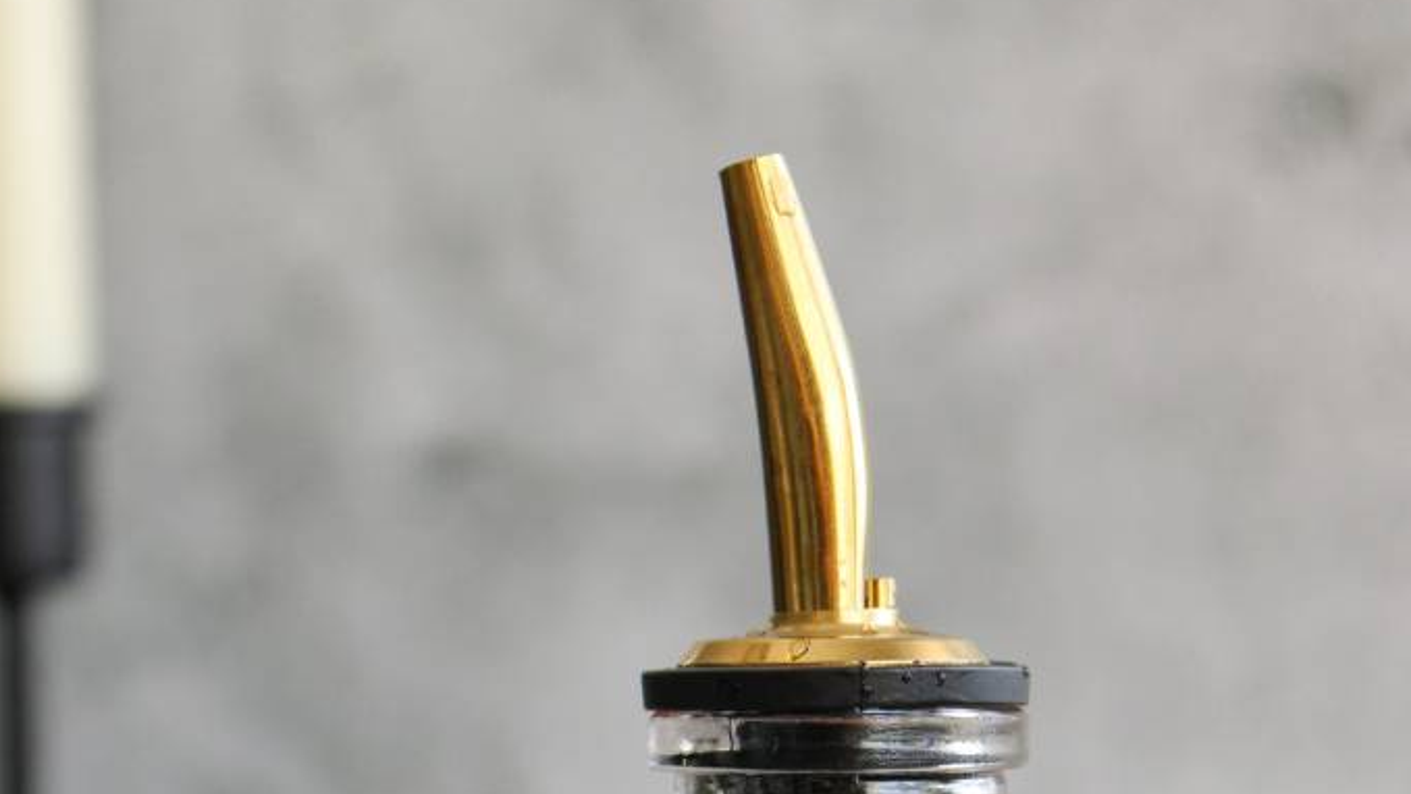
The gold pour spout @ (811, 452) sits 44.5 centimetres from the camera.
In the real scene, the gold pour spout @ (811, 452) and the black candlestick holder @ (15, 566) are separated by 25.9 centimetres, point to point.
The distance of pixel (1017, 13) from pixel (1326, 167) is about 5.0 centimetres.
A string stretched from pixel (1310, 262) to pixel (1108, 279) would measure 2.9 centimetres.
